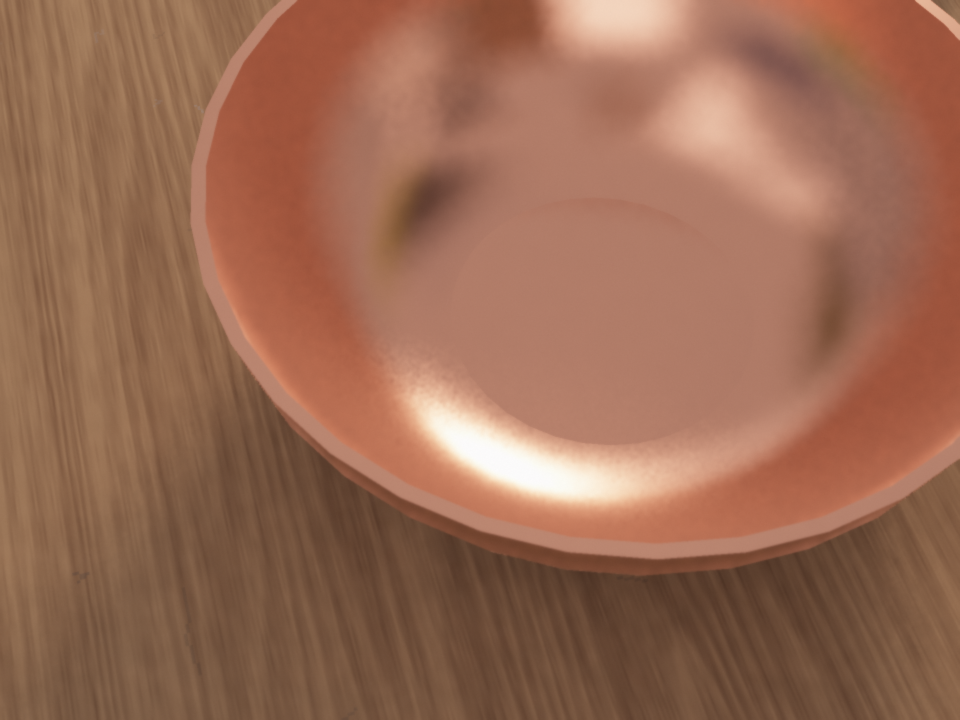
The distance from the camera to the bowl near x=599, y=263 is 352 millimetres.
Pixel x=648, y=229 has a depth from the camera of 359 millimetres.
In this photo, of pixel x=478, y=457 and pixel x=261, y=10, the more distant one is pixel x=261, y=10.
